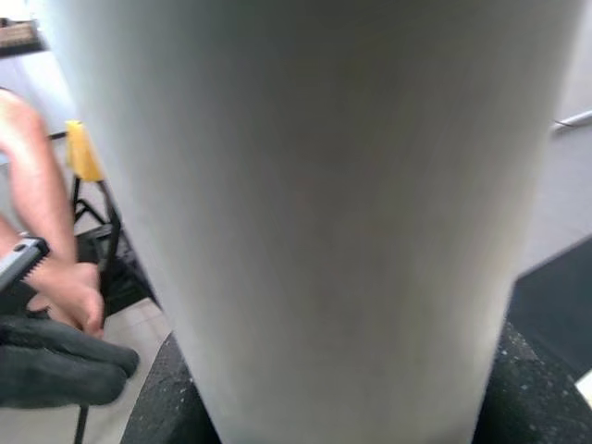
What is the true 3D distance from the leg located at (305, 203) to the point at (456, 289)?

about 25 millimeters

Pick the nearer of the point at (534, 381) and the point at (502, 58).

the point at (502, 58)

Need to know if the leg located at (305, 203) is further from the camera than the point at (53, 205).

no

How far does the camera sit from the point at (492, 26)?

about 36 millimeters

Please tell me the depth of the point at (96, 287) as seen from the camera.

about 785 millimeters

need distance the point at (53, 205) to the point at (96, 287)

about 201 millimeters

